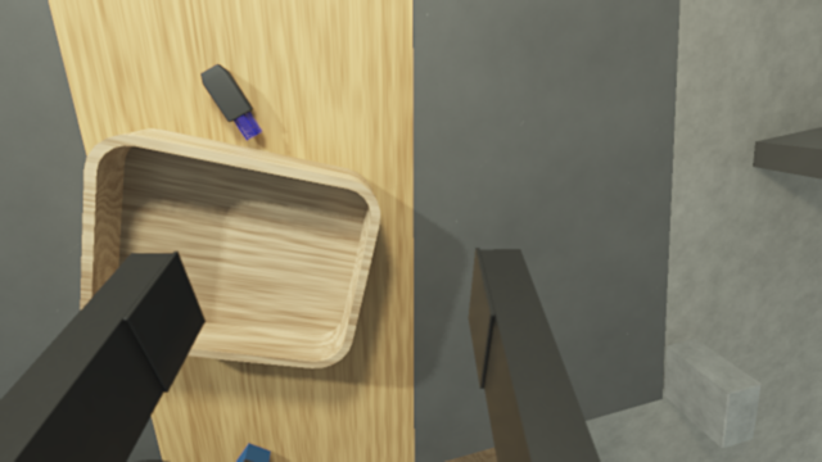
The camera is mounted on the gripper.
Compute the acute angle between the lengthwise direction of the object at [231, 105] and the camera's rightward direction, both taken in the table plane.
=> 62 degrees.
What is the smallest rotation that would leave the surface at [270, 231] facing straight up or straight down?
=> 0 degrees.
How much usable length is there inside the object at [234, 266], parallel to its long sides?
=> 16 centimeters.
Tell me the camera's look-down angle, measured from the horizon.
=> 69 degrees.
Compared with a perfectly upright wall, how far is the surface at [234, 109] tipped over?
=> 89 degrees.
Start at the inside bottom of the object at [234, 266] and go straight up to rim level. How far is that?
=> 4 centimeters.
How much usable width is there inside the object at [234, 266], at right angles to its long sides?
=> 13 centimeters.
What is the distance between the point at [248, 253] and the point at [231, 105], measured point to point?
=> 11 centimeters.
